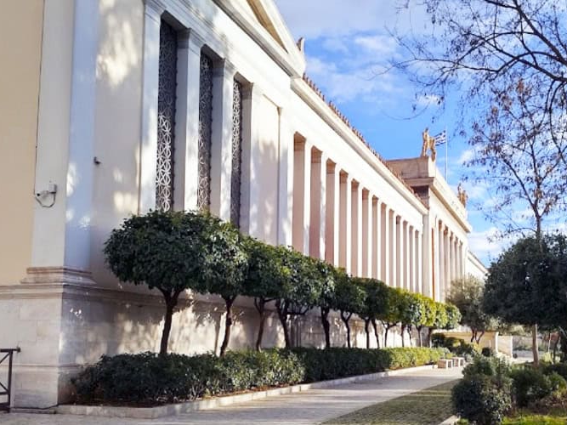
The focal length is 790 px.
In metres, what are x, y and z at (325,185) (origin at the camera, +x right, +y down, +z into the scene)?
(1.73, -1.11, 33.00)

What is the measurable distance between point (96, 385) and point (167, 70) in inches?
336

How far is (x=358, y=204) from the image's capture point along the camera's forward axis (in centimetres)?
3807

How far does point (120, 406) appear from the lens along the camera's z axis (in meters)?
13.4

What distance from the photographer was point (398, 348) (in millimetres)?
33695

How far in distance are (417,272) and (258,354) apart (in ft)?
117

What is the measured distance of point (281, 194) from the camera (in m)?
26.3

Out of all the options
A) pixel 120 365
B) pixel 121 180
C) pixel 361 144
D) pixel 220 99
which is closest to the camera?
pixel 120 365

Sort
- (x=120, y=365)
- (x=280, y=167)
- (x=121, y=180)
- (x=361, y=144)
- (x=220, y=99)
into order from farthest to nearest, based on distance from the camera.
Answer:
(x=361, y=144) > (x=280, y=167) > (x=220, y=99) > (x=121, y=180) > (x=120, y=365)

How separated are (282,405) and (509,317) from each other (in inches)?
191

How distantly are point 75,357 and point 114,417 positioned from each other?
1.74 m

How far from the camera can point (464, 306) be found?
53.7 meters

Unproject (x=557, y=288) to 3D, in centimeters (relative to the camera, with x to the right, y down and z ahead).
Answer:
(508, 141, 1477)

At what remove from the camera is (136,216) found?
15.7 m

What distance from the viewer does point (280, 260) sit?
62.7 ft

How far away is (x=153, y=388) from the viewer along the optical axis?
1394cm

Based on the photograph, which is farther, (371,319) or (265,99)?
(371,319)

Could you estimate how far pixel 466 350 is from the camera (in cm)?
4817

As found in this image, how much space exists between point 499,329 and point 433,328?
43.3 ft

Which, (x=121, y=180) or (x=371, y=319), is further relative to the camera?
(x=371, y=319)

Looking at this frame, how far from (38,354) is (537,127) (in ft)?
30.4

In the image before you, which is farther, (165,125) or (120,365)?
(165,125)

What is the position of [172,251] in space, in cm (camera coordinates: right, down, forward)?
(-206, 72, 1472)
